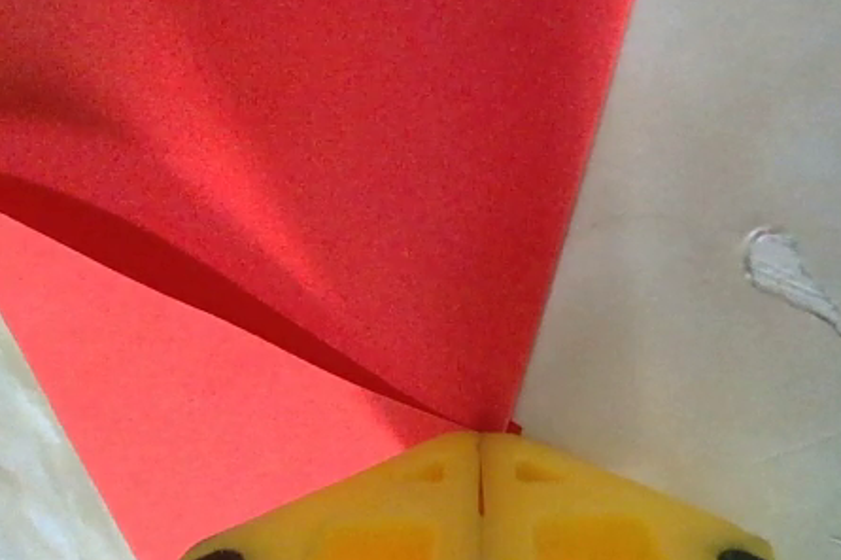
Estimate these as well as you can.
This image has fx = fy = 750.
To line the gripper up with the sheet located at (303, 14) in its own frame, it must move 5.2 cm up.
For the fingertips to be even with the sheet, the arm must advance 2.5 cm.
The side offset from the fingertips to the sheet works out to 2.2 cm left.
